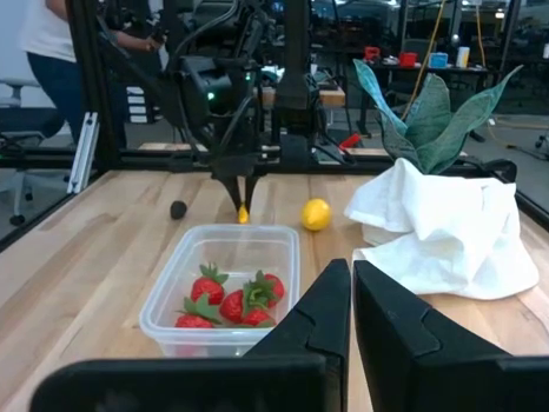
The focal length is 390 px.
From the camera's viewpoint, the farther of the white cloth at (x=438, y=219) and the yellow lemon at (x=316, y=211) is the yellow lemon.
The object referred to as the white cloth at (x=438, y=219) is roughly 21.4 centimeters long.
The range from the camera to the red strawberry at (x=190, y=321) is 31.0 centimeters.
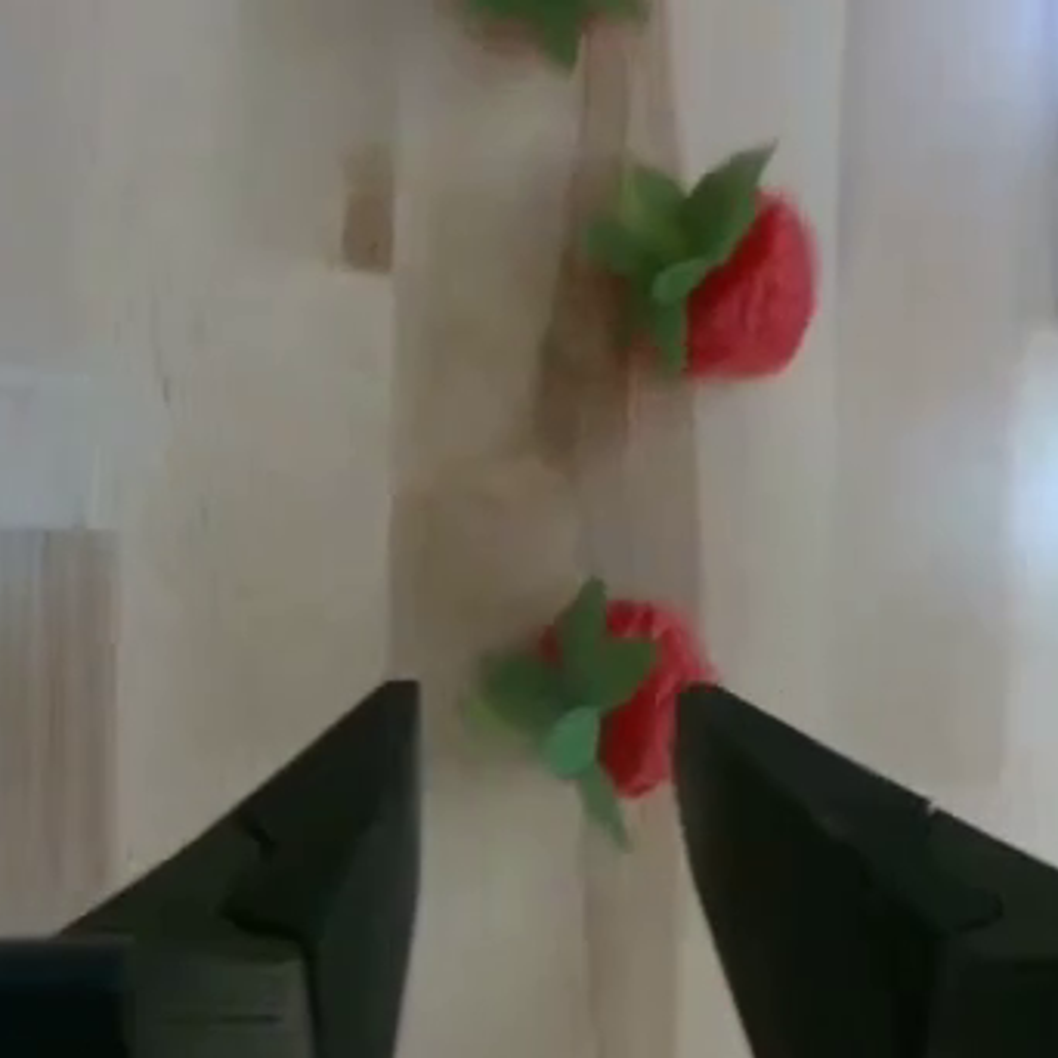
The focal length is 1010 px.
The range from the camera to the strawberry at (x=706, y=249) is 15.6 centimeters.
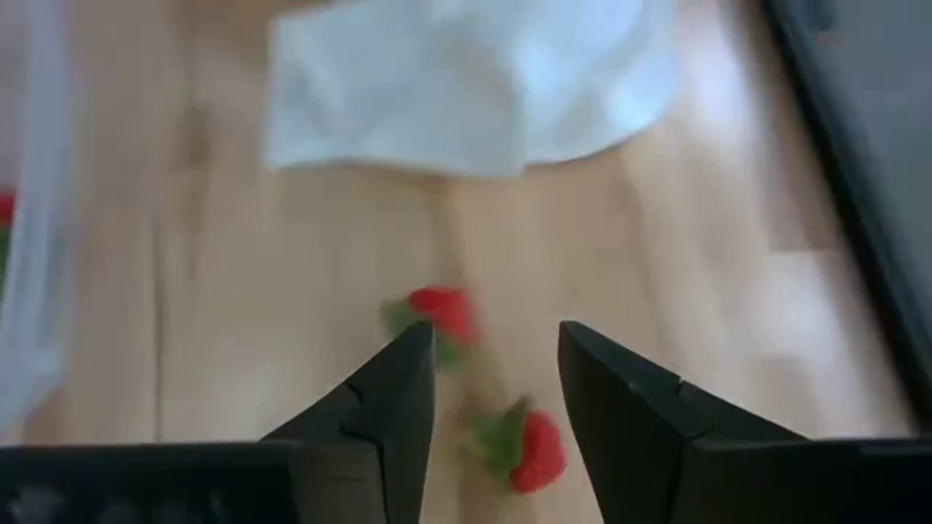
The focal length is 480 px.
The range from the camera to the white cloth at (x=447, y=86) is 20.9 centimeters.
